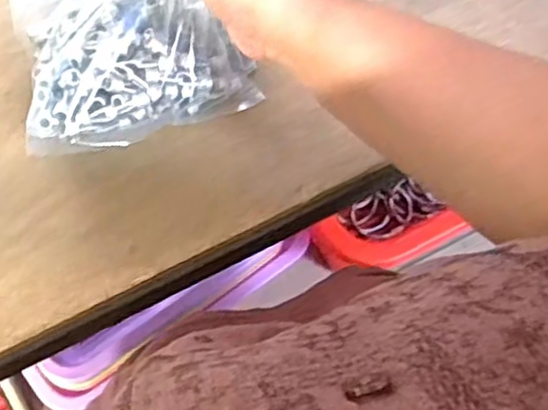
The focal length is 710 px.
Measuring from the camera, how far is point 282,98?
410 mm

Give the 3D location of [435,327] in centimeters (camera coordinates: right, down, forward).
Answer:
(4.3, 3.3, 20.5)

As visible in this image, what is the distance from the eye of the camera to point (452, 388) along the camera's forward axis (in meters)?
0.185

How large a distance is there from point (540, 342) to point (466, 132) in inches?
5.36

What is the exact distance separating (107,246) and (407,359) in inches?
8.06

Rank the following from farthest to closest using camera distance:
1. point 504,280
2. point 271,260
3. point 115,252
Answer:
point 271,260 > point 115,252 > point 504,280

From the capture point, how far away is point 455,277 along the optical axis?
0.230 m

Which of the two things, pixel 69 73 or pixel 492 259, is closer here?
pixel 492 259

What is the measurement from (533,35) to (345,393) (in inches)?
13.27

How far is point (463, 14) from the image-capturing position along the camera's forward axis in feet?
1.506

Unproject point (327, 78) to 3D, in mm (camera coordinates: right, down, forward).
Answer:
(24, -59, 332)

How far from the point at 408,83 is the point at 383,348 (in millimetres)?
147

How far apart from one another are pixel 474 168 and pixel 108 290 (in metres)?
0.180

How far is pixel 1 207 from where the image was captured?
0.365 m

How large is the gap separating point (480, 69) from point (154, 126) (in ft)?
0.544

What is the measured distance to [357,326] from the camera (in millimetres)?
224

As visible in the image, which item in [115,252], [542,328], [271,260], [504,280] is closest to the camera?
[542,328]

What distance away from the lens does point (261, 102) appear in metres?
0.411

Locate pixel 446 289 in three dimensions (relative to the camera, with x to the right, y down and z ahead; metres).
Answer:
(0.050, 0.025, 0.224)

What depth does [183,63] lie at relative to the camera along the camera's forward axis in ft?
1.224

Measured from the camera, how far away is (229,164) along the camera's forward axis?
39.0 centimetres

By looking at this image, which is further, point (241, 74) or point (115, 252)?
point (241, 74)

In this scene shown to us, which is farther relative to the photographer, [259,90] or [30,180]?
[259,90]
